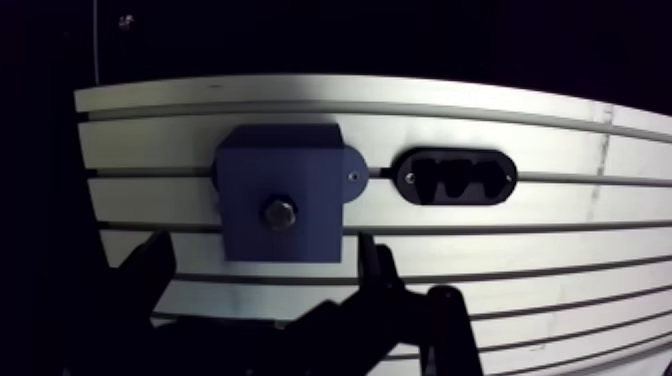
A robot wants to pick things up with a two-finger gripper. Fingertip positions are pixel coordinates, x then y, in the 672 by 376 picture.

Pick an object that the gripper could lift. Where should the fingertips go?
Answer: [[213, 147], [353, 158]]

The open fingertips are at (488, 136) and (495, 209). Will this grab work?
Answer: Yes

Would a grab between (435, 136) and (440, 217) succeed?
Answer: Yes

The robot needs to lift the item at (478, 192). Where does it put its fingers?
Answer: [[457, 144], [460, 209]]

